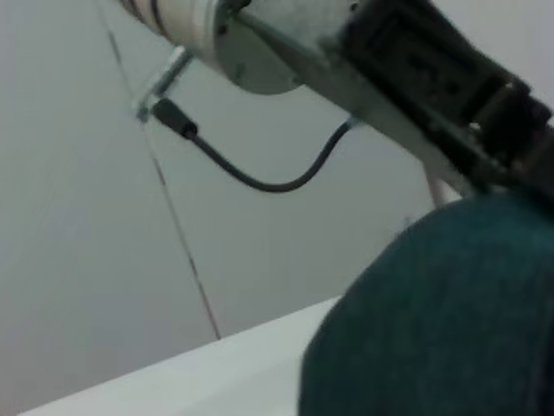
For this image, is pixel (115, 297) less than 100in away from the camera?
yes
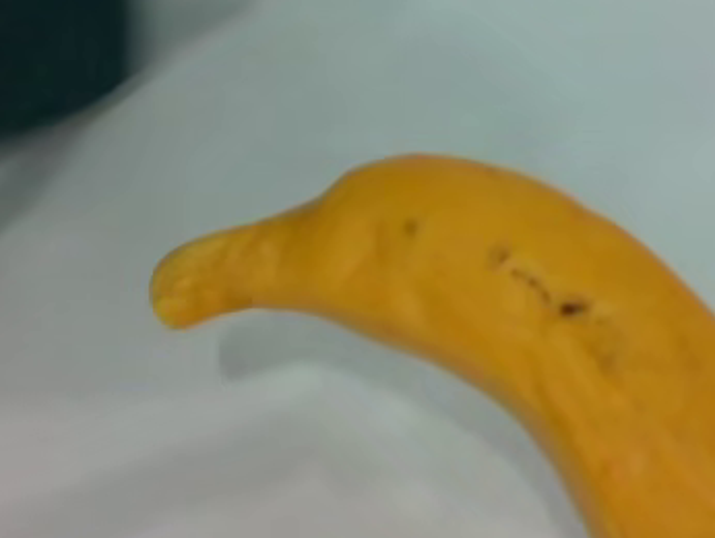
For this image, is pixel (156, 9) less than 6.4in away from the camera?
no
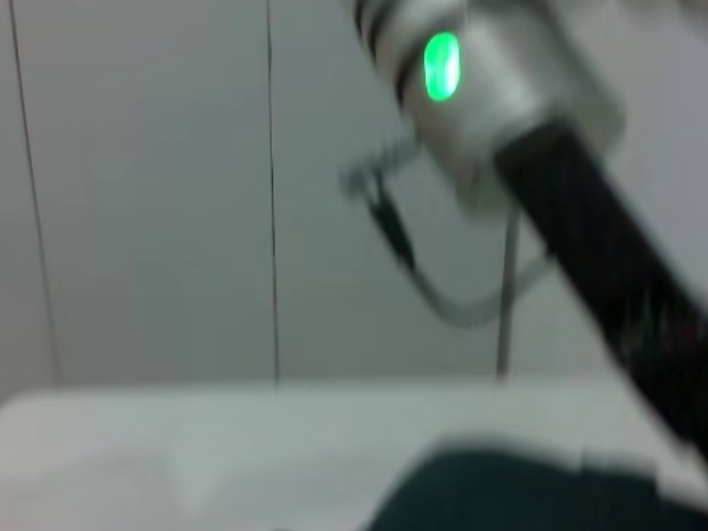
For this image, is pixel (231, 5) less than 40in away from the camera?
no
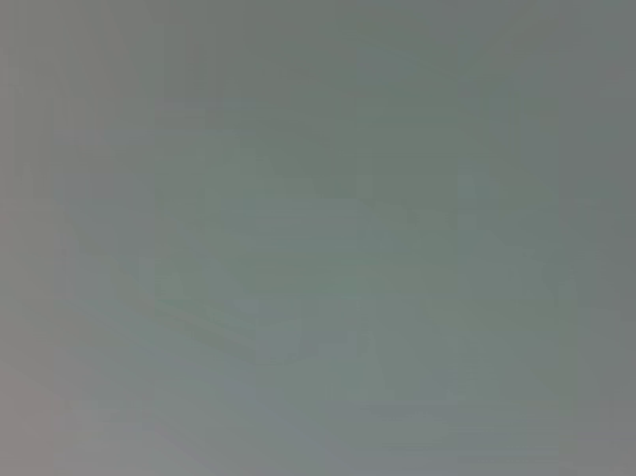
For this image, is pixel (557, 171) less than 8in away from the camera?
no
